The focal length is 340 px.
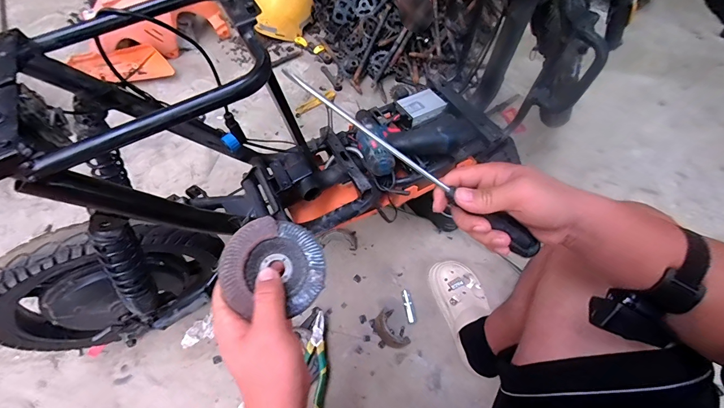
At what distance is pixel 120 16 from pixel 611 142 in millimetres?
1484

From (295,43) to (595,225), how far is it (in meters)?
1.266

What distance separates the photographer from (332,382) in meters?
0.795

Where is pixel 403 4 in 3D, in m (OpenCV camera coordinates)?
(0.156, -0.758, 1.274)

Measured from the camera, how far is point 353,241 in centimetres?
93.7

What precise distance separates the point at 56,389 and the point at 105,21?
862 mm

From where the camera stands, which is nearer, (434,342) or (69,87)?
(69,87)

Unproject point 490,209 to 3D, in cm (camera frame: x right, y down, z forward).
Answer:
(12.1, 0.5, 31.9)

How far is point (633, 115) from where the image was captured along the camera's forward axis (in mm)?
1363

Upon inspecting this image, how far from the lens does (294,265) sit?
0.315 m

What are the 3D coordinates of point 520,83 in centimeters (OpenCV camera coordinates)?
(62.7, -47.7, 133.3)

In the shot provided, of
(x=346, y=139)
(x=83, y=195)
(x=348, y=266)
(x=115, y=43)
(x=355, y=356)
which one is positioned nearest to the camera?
(x=83, y=195)

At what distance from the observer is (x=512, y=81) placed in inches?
52.62

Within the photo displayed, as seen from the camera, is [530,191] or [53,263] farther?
[53,263]

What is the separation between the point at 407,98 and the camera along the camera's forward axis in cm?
80.2

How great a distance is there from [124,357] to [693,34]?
108.54 inches

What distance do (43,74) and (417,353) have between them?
33.83 inches

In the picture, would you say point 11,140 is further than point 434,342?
No

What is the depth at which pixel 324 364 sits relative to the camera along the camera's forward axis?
0.774m

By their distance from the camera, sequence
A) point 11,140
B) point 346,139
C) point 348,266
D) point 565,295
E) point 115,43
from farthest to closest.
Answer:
point 115,43, point 348,266, point 346,139, point 565,295, point 11,140

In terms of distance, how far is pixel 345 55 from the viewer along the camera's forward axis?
4.068 ft

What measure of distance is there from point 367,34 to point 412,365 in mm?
1093

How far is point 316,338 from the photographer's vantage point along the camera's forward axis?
31.13 inches
